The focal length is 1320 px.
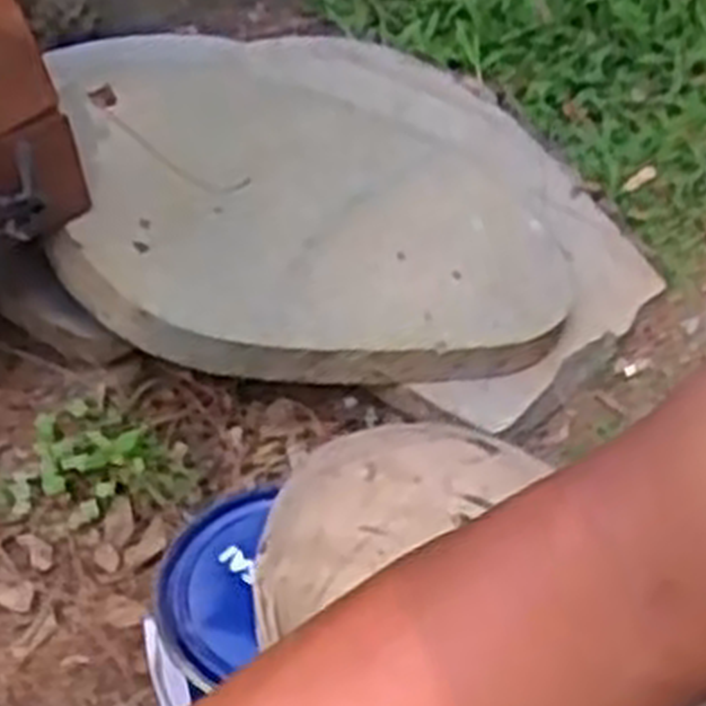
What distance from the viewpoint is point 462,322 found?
113.2 cm

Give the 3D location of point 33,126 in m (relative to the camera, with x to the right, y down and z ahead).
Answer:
(-0.252, -0.178, 1.045)

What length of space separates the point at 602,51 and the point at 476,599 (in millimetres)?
1282

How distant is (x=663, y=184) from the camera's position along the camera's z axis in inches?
57.72

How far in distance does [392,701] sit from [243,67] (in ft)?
3.52

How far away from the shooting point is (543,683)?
386 millimetres

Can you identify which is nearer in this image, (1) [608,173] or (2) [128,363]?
(2) [128,363]

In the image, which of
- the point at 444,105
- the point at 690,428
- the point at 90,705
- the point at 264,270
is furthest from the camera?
the point at 444,105

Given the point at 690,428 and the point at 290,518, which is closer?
the point at 690,428

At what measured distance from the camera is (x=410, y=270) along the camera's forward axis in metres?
1.17

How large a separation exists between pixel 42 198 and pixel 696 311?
651 millimetres

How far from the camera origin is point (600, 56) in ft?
5.15

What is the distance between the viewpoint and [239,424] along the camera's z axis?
3.693 ft

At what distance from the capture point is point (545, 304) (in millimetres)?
1177

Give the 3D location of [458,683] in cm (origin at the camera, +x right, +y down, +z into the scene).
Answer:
(3.1, 9.7, 38.5)

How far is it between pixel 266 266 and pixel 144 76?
31.2cm

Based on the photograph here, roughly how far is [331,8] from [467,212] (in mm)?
497

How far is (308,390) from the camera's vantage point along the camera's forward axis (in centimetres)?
114.2

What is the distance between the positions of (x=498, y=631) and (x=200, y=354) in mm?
684

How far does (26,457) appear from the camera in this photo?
1051 mm

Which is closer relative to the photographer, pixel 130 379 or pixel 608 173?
pixel 130 379

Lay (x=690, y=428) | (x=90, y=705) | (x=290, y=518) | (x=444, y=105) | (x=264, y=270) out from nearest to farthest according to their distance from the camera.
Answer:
(x=690, y=428), (x=290, y=518), (x=90, y=705), (x=264, y=270), (x=444, y=105)

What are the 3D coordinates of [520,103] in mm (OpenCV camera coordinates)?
(188, -281, 1499)
